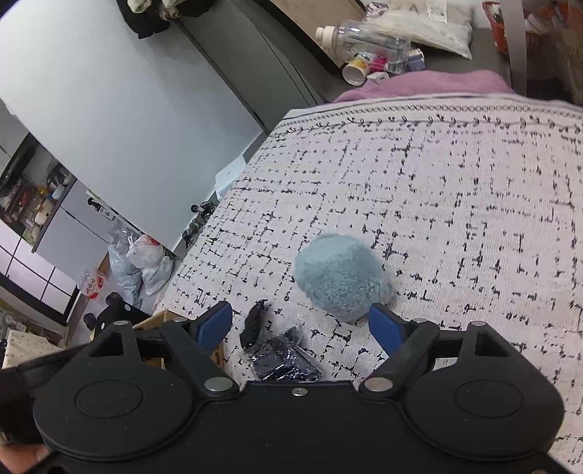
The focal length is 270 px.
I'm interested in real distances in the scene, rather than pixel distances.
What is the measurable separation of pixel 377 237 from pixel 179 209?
1.300 metres

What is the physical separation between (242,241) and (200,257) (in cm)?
9.5

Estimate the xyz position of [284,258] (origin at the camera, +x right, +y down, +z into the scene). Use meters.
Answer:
(-0.019, 0.024, 0.356)

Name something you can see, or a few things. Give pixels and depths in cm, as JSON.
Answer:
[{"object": "grey label", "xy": [255, 325], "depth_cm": 28.1}, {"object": "fluffy light-blue plush", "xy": [340, 277], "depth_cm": 21.6}]

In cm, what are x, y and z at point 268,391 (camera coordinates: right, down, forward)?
(-0.7, 3.4, 5.5)

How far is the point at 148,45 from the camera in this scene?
953 mm

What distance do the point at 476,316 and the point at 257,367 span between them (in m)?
0.212

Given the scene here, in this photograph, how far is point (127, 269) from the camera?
4.464ft

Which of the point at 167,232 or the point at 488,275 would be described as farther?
the point at 167,232

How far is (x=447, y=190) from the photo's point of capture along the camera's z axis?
270mm

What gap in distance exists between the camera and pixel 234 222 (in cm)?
45.5

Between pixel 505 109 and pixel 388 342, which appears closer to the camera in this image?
pixel 388 342

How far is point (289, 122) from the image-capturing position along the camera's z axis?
0.543 metres

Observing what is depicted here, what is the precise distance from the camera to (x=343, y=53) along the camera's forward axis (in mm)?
551

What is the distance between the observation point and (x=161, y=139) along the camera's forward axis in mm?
1194

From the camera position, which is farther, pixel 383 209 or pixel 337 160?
pixel 337 160

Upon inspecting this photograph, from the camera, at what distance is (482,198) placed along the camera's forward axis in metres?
0.236

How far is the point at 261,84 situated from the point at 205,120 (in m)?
0.362
